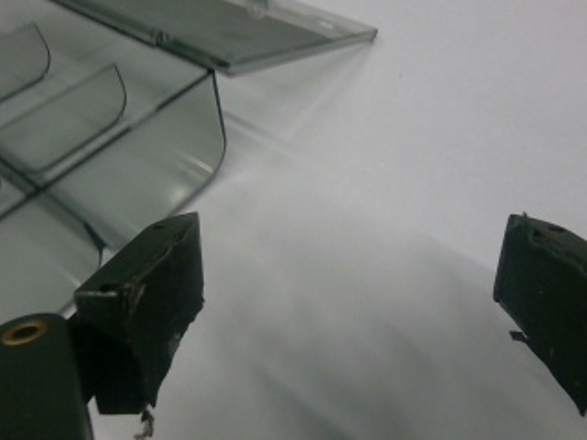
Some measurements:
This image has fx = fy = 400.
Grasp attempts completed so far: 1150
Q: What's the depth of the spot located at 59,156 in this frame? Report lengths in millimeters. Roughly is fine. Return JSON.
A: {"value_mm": 172}
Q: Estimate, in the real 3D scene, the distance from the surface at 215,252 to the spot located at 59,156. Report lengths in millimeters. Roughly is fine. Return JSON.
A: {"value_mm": 85}
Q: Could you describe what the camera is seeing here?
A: Two dark, worn gripper jaws stand apart over a plain whitish surface. In the upper left is a clear container with curved dividers and what looks like an open, hinged lid.
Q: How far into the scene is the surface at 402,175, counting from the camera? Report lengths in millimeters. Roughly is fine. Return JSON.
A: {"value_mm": 166}
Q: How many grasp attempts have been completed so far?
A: So far, 1150 grasp attempts have been completed.
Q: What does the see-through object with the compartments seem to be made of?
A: Clear plastic
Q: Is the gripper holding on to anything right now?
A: No, there is nothing between its two jaws.
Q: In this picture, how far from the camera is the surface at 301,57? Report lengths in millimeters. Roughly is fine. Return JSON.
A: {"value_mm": 214}
